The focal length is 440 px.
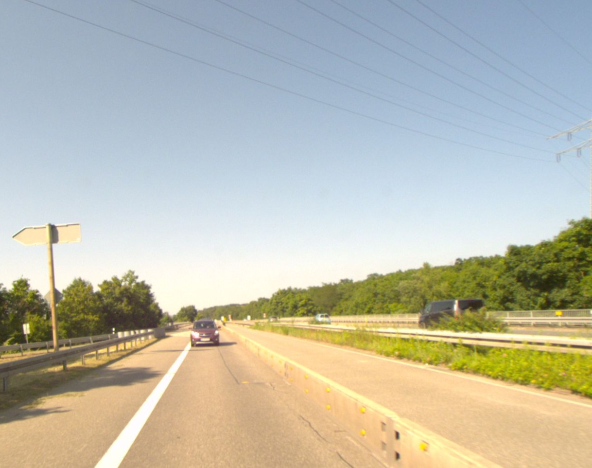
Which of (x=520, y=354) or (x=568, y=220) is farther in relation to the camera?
(x=568, y=220)

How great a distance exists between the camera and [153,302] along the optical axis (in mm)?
65727

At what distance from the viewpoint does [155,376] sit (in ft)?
39.2

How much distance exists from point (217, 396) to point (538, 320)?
28.8 meters

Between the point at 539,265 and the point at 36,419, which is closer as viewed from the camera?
the point at 36,419

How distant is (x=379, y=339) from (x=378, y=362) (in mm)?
4504

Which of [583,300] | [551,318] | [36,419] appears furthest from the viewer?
[583,300]

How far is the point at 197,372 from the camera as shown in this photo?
12.8 meters

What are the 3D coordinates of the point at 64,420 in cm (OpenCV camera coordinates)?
(-395, 311, 651)

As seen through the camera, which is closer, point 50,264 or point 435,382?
point 435,382

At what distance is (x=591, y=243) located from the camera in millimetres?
38802

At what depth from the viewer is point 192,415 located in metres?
6.98

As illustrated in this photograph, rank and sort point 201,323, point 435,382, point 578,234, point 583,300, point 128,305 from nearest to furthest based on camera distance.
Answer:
point 435,382
point 201,323
point 583,300
point 578,234
point 128,305

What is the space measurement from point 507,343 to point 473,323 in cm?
362

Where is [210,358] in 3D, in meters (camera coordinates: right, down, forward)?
(-3.59, 5.04, 17.33)

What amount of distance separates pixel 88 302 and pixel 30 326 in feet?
37.8

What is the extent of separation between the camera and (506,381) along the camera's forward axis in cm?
1007

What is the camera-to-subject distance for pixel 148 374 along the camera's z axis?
1232cm

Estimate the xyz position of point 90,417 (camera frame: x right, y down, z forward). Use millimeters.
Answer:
(-3606, 3139, 6781)

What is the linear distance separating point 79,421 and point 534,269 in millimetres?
36208

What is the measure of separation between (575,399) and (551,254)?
31.5m

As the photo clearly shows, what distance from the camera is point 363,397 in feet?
28.9

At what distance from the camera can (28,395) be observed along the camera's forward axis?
840cm
